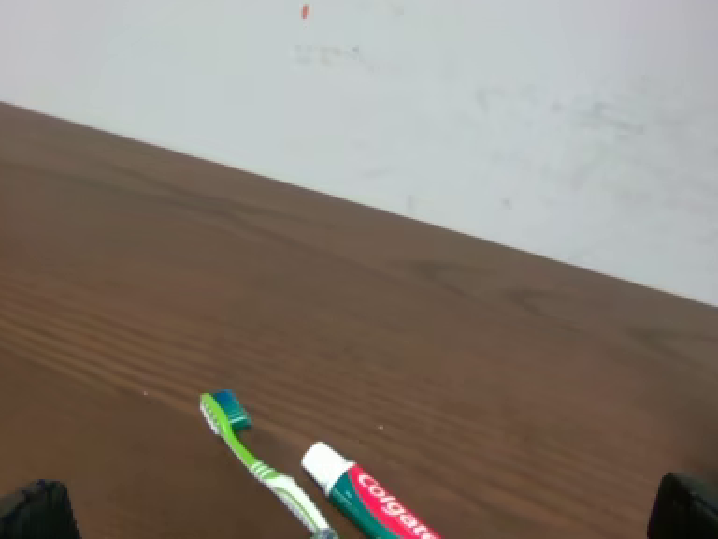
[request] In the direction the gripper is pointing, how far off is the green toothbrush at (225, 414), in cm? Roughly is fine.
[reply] Around 19 cm to go.
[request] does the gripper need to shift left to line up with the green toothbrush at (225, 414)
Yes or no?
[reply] Yes.
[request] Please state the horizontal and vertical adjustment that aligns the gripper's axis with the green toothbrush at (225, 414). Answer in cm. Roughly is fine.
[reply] Shift 7 cm left and 13 cm down.
